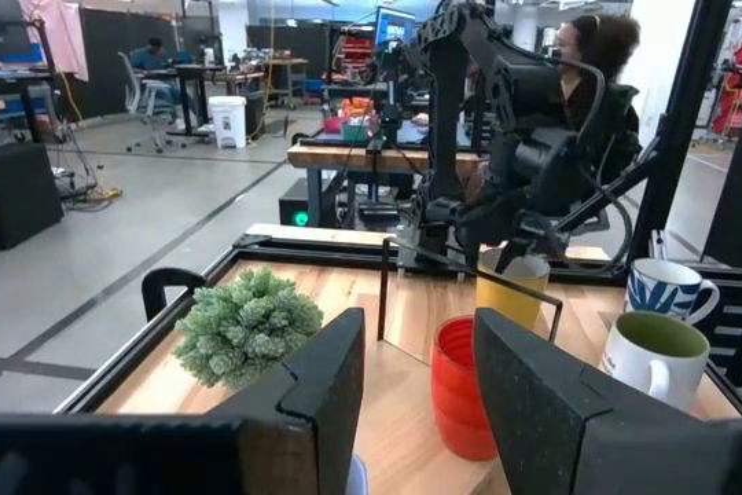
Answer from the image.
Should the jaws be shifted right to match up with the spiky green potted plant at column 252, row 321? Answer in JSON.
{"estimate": false}
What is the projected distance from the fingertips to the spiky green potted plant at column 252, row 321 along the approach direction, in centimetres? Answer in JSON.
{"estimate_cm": 29}
